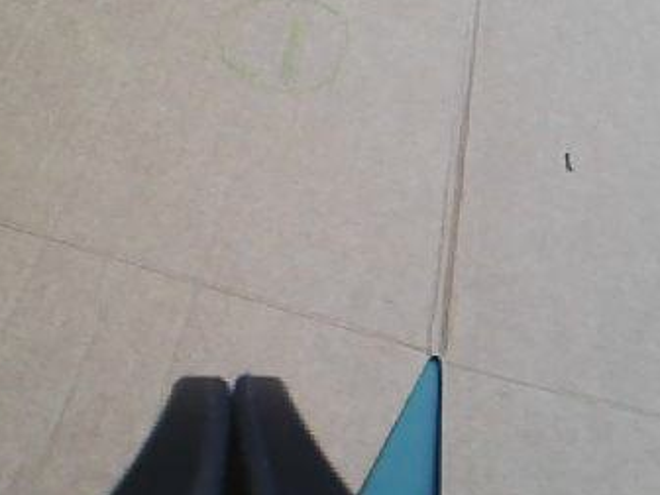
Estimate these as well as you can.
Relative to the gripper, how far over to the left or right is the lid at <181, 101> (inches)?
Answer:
left: 0.5 in
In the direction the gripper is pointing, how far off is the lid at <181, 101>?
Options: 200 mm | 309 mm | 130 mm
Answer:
200 mm
